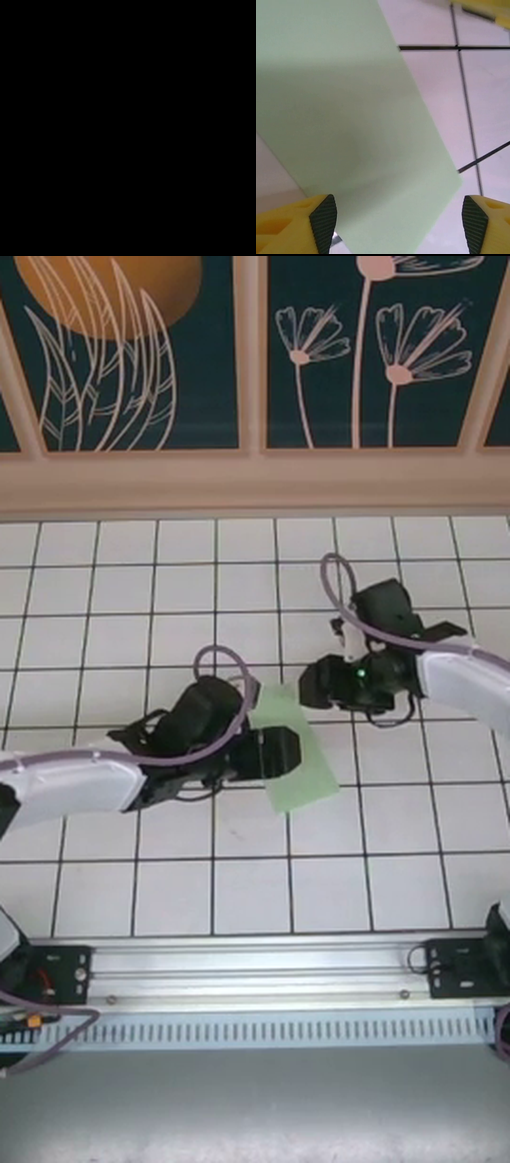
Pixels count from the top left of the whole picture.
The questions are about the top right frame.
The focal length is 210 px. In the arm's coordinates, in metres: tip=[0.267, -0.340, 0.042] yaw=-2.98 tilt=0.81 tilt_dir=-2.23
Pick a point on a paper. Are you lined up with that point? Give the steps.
Paper: pixel (345, 117)
Spot straight below the gripper: (363, 189)
Gap right in the picture ≈ -0.011 m
Gap up in the picture ≈ 0.041 m
Picture right, in the arm's axes = (cos(yaw), sin(yaw)) = (cos(-2.98), sin(-2.98)) = (-0.987, -0.161)
Picture up, in the arm's axes = (-sin(yaw), cos(yaw)) = (0.161, -0.987)
Move = gap right × picture right + gap up × picture up = -0.011 × (-0.987, -0.161) + 0.041 × (0.161, -0.987) = (0.017, -0.039) m
Goal = tip + move = (0.267, -0.340) + (0.017, -0.039) = (0.284, -0.379) m
Distance to move = √(0.017² + (-0.039)²) = 0.043 m
Lined up (within 0.02 m)? 0.043 ≥ 0.02, so no
